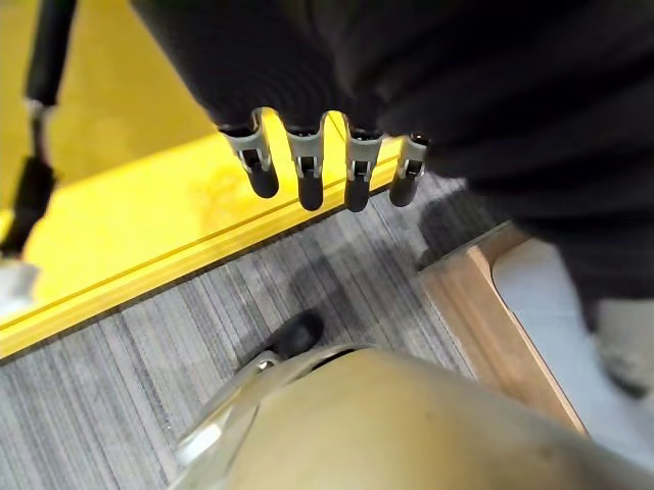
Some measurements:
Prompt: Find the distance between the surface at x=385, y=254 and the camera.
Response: The z-distance from the camera to the surface at x=385, y=254 is 607 mm.

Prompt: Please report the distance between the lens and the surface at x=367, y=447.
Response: The range from the camera to the surface at x=367, y=447 is 110 mm.

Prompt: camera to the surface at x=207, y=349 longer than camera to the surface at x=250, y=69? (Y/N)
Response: Y

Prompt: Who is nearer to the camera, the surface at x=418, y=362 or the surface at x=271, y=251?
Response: Weighing the surface at x=418, y=362 against the surface at x=271, y=251 for camera distance, the nearer is the surface at x=418, y=362.

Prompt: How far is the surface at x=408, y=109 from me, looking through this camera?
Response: From where the picture was taken, the surface at x=408, y=109 is about 68 mm away.

